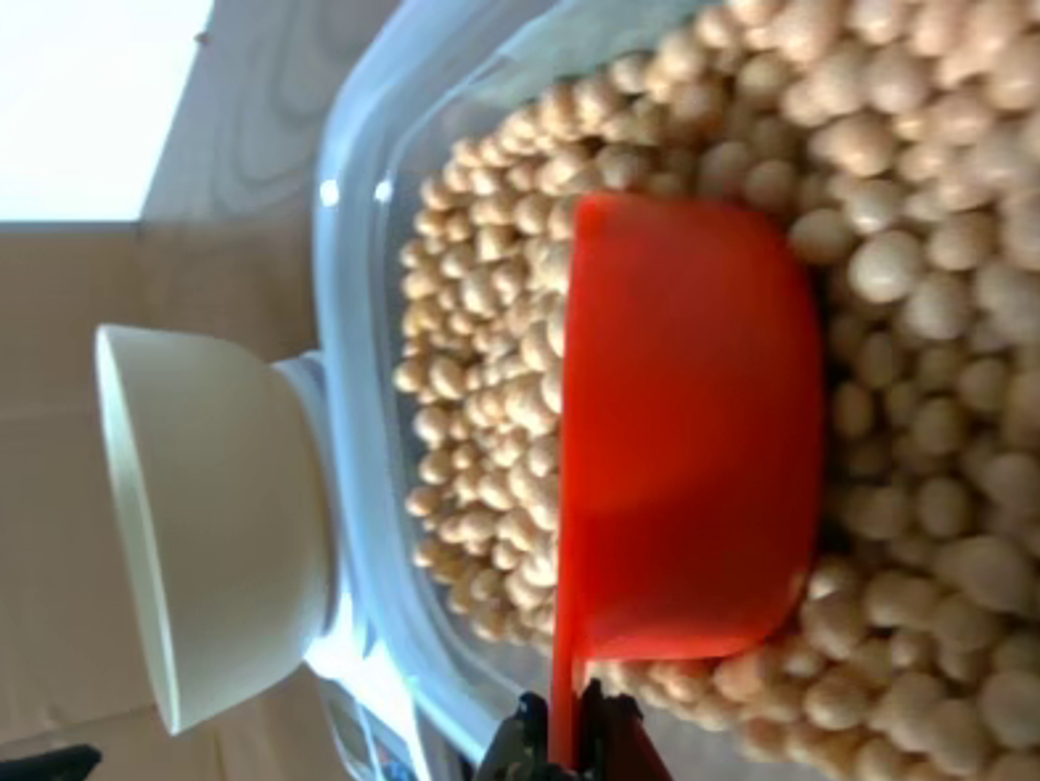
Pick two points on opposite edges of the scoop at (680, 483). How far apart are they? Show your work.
Actual size ~ 2.9 cm
Edges: (562, 479), (819, 489)
Apparent size = sqrt((819 - 562)**2 + (489 - 479)**2) = 257 px
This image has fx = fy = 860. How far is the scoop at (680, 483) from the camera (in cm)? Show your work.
Depth = focal length * actual size / apparent size = 860 * 2.9 / 257 = 9.7 cm
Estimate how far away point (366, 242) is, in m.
0.17
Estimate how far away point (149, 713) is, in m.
1.08
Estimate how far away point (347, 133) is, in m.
0.15
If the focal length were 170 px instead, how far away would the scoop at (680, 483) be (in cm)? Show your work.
Depth = focal length * actual size / apparent size = 170 * 2.9 / 257 = 1.9 cm
